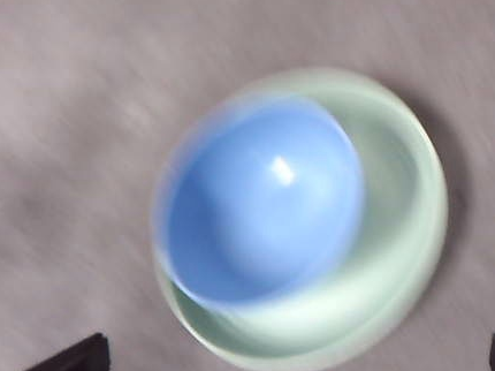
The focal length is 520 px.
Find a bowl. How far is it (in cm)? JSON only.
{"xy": [260, 202], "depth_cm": 36.9}
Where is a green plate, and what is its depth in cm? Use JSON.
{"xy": [325, 324], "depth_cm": 33.1}
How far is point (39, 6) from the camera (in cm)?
57.2
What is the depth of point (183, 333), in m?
0.37
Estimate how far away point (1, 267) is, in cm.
47.1
